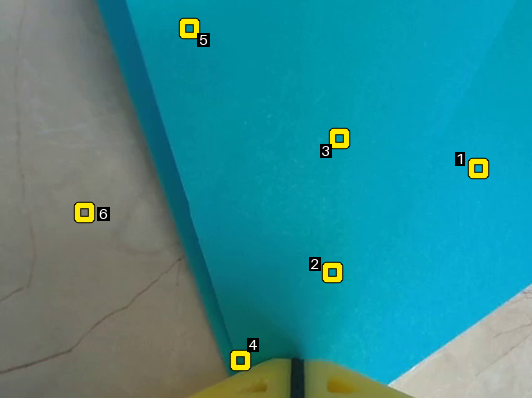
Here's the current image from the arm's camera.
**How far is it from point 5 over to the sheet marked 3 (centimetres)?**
3.2

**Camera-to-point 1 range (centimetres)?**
10.7

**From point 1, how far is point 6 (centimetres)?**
8.1

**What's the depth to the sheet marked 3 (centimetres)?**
9.0

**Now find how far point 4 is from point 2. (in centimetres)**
2.3

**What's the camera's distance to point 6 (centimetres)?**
7.3

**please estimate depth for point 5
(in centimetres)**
7.5

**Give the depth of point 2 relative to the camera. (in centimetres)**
9.3

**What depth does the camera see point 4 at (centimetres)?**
8.8

